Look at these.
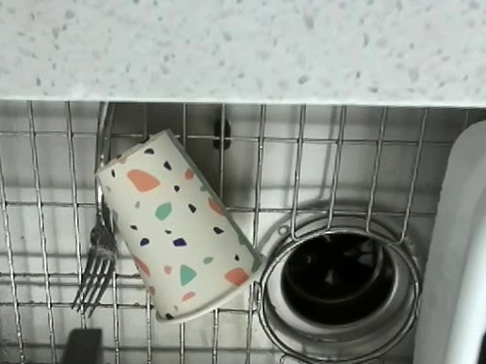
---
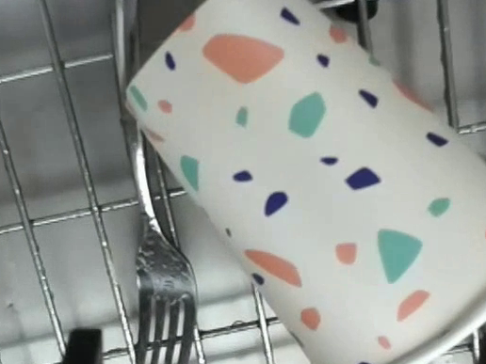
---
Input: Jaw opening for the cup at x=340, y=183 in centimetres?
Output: 6.6
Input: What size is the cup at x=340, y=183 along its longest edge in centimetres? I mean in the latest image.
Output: 11.2
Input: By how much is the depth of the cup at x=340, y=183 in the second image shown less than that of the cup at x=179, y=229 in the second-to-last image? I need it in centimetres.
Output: 25.6
